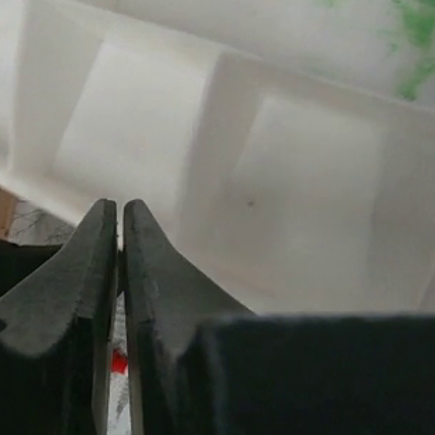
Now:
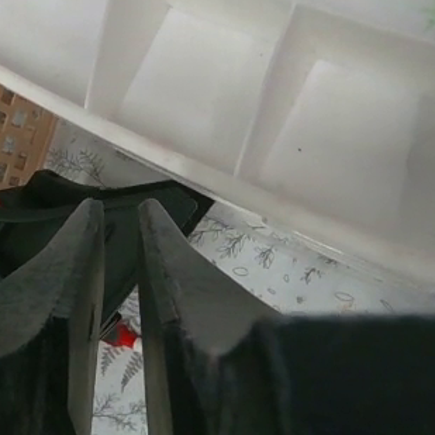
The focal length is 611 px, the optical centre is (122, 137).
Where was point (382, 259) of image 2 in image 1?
hidden
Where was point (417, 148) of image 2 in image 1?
[386, 194]
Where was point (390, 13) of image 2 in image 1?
[347, 34]
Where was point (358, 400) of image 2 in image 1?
on the gripper
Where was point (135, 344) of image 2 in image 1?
[127, 370]
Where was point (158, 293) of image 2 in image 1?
on the gripper
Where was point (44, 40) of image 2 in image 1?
out of view
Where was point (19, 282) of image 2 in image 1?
on the gripper
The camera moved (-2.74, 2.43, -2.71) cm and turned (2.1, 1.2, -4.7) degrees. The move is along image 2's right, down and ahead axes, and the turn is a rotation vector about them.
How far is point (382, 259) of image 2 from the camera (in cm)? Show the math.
Match in image 1: hidden, so can't triangulate
Estimated depth ≈ 17.3 cm
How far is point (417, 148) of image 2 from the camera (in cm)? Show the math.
Match in image 1: (386, 194)
Lens distortion: small
Without the rotation = (386, 194) rotated by (-2.1, -1.2, 4.7) degrees = (366, 237)
Disparity in y = 237 − 148 = 89 px
Pixels from centre = 237 − 137 = 100 px
Depth = (focal length × move down − pixels from centre × move ahead) / disparity = (611 × 2.43 − 100 × (-2.71)) / 89 = (1484.73 − (-271)) / 89 = 1755.73 / 89 = 19.7 cm
